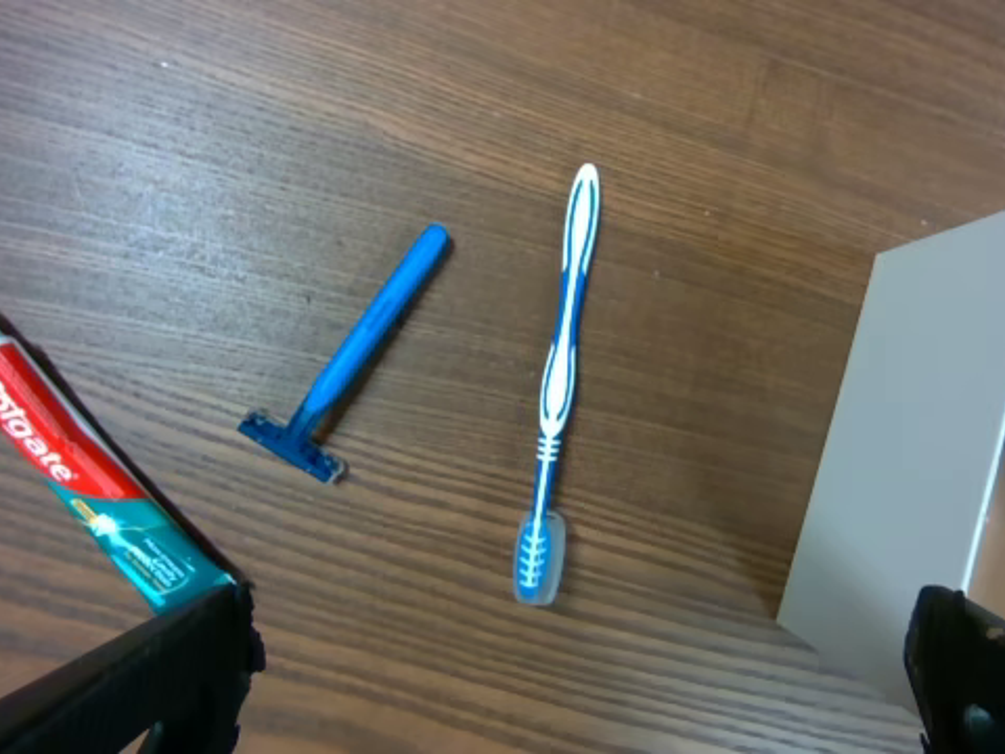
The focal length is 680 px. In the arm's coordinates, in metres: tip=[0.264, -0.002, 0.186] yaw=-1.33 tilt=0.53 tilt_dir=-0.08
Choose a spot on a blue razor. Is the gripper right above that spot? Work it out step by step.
Blue razor: at (287, 440)
Where the gripper would land: (495, 479)
Error right in the image: about -0.081 m
Error up in the image: about 0.017 m
Image right, in the arm's axes = (cos(yaw), sin(yaw)) = (cos(-1.33), sin(-1.33)) = (0.238, -0.971)
Image up, in the arm's axes = (-sin(yaw), cos(yaw)) = (0.971, 0.238)
Move = error right * image right + error up * image up = -0.081 * (0.238, -0.971) + 0.017 * (0.971, 0.238) = (-0.003, 0.083) m
Target = tip + move = (0.264, -0.002) + (-0.003, 0.083) = (0.261, 0.081) m
Length of the move = sqrt((-0.003)^2 + 0.083^2) = 0.083 m
Lined up (within 0.02 m)? 0.083 >= 0.02, so no
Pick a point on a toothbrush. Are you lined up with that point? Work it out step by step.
Toothbrush: at (539, 551)
Where the gripper would land: (495, 479)
Error right in the image: about 0.016 m
Error up in the image: about -0.027 m
Image right, in the arm's axes = (cos(yaw), sin(yaw)) = (cos(-1.33), sin(-1.33)) = (0.238, -0.971)
Image up, in the arm's axes = (-sin(yaw), cos(yaw)) = (0.971, 0.238)
Move = error right * image right + error up * image up = 0.016 * (0.238, -0.971) + (-0.027) * (0.971, 0.238) = (-0.022, -0.022) m
Target = tip + move = (0.264, -0.002) + (-0.022, -0.022) = (0.242, -0.024) m
Length of the move = sqrt((-0.022)^2 + (-0.022)^2) = 0.031 m
Lined up (within 0.02 m)? 0.031 >= 0.02, so no
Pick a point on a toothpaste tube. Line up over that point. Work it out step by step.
Toothpaste tube: at (93, 482)
Where the gripper would land: (495, 479)
Error right in the image: about -0.148 m
Error up in the image: about 0.001 m
Image right, in the arm's axes = (cos(yaw), sin(yaw)) = (cos(-1.33), sin(-1.33)) = (0.238, -0.971)
Image up, in the arm's axes = (-sin(yaw), cos(yaw)) = (0.971, 0.238)
Move = error right * image right + error up * image up = -0.148 * (0.238, -0.971) + 0.001 * (0.971, 0.238) = (-0.034, 0.144) m
Target = tip + move = (0.264, -0.002) + (-0.034, 0.144) = (0.230, 0.142) m
Length of the move = sqrt((-0.034)^2 + 0.144^2) = 0.148 m
Lined up before moving (within 0.02 m)? 0.148 >= 0.02, so no
